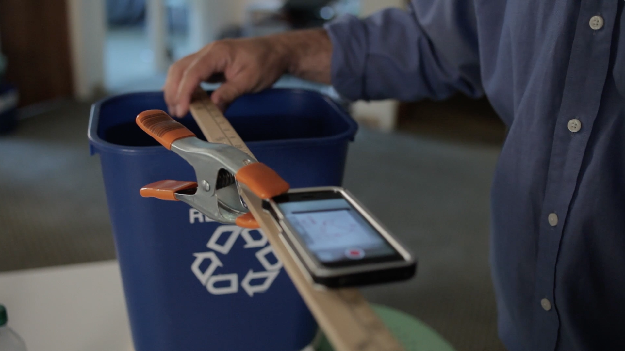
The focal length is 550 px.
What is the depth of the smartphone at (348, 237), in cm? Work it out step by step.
Edge pixels: (263, 202), (415, 272)
Actual size parallel to the image plane ≈ 10.8 cm
Size in pixels = √((415 - 263)² + (272 - 202)²) = 167 px
Distance = focal length × actual size / size in pixels = 550 × 10.8 / 167 = 35.6 cm
